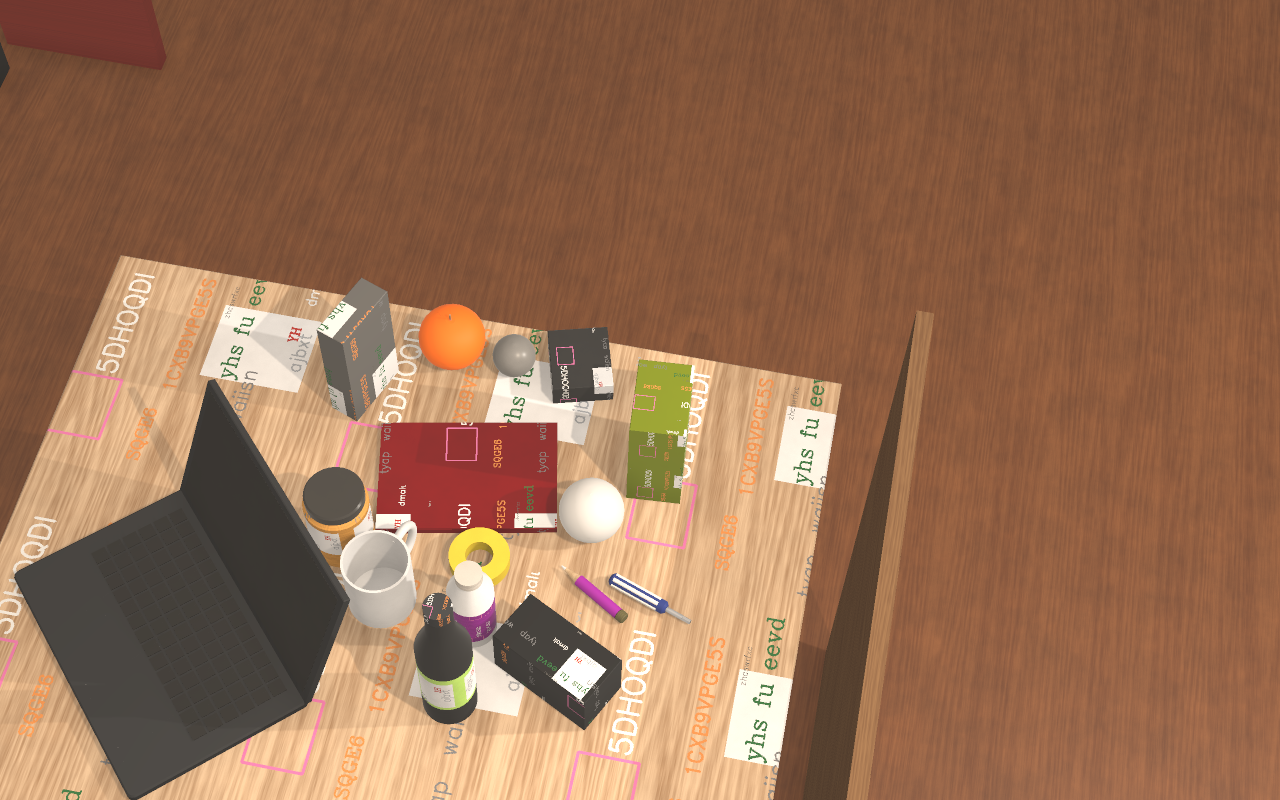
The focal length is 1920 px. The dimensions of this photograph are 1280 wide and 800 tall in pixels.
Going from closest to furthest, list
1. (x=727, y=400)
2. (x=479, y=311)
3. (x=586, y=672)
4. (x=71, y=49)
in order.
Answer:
(x=586, y=672) < (x=727, y=400) < (x=479, y=311) < (x=71, y=49)

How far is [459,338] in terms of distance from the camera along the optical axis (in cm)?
226.5

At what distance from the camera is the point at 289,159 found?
3.470 meters

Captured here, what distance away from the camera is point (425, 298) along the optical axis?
3.318 meters

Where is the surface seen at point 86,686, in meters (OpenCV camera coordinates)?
(-0.599, 0.310, 2.080)

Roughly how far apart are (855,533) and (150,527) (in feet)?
4.231

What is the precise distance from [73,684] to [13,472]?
1.126m

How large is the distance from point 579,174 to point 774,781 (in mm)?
1651

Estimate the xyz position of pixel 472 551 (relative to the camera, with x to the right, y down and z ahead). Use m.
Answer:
(-0.191, 0.173, 2.192)

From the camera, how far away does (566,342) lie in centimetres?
230.8

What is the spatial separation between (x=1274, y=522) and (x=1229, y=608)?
185mm

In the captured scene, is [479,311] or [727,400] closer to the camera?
[727,400]

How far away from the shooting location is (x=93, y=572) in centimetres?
215.2

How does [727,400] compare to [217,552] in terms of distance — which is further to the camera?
[727,400]

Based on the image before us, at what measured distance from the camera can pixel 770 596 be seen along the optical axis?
217.4cm

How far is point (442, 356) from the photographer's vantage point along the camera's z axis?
2.272 meters

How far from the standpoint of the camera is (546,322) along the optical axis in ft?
10.824
